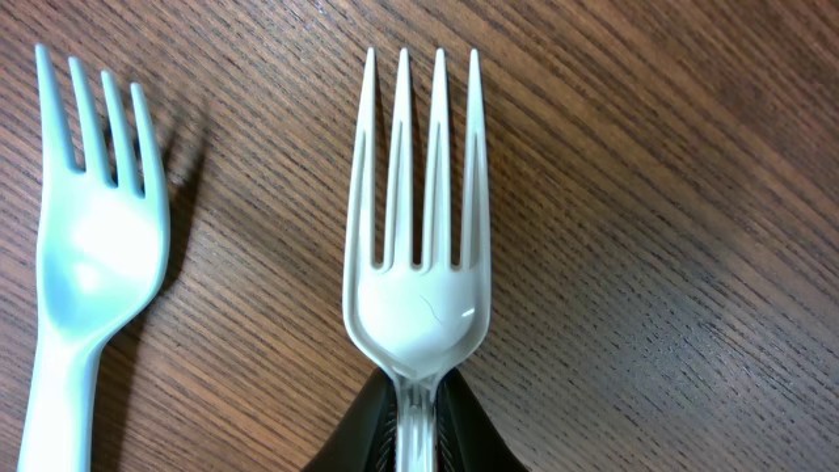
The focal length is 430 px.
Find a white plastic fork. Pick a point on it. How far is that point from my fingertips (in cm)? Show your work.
Where the fingertips would meet: pixel (416, 387), depth ≈ 9.5 cm
White plastic fork: pixel (414, 306), depth ≈ 8.9 cm
Forward = object depth - fingertip depth = 8.9 - 9.5 = -0.6 cm
Right of the fingertips ≈ 0.0 cm
Down from the fingertips ≈ -1.9 cm
Distance = √(forward² + right² + down²) = √((-0.6)² + 0.0² + (-1.9)²) = 2.0 cm
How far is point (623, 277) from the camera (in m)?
0.090
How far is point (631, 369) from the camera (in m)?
0.097
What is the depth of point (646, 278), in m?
0.090
